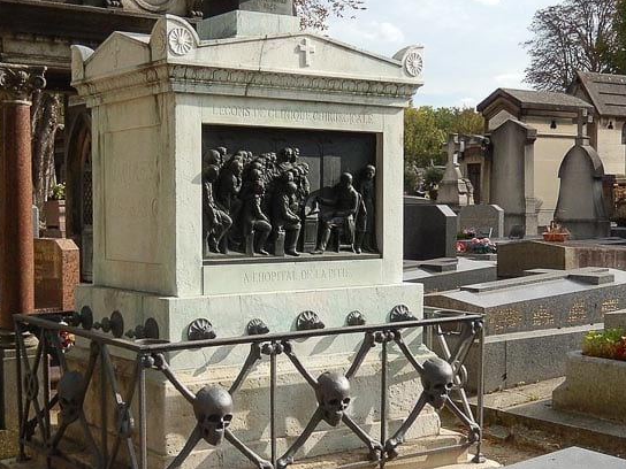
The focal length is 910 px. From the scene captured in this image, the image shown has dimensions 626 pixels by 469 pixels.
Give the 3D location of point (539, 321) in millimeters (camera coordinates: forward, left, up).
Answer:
(9639, -2358, -915)

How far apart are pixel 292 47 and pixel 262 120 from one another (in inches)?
18.1

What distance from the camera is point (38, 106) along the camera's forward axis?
18.4 m

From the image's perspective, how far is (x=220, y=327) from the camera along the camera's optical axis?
17.1 ft

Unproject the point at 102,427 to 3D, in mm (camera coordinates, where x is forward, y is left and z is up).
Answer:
(4704, 1114, -1022)

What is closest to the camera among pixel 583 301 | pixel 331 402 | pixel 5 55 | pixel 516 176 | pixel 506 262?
pixel 331 402

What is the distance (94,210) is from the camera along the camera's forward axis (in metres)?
5.92

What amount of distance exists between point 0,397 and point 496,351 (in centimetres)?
463

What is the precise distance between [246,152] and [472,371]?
4.20 metres

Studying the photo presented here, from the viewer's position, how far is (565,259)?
14617mm

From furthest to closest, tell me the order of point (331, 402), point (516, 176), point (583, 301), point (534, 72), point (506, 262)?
point (534, 72), point (516, 176), point (506, 262), point (583, 301), point (331, 402)

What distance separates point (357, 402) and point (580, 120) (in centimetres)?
3082

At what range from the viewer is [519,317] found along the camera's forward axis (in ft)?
31.1

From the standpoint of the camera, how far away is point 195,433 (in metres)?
4.57

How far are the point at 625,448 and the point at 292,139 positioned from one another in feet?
11.9

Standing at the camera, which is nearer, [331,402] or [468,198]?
[331,402]

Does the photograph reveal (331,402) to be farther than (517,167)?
No

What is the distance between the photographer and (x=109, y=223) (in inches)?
227

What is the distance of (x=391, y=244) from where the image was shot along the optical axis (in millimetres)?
6048

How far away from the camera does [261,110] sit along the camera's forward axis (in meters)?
5.40

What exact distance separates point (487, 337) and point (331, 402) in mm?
4232

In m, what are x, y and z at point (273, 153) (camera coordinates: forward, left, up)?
(5.51, 0.24, 0.49)

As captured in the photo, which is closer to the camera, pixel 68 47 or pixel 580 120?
pixel 68 47
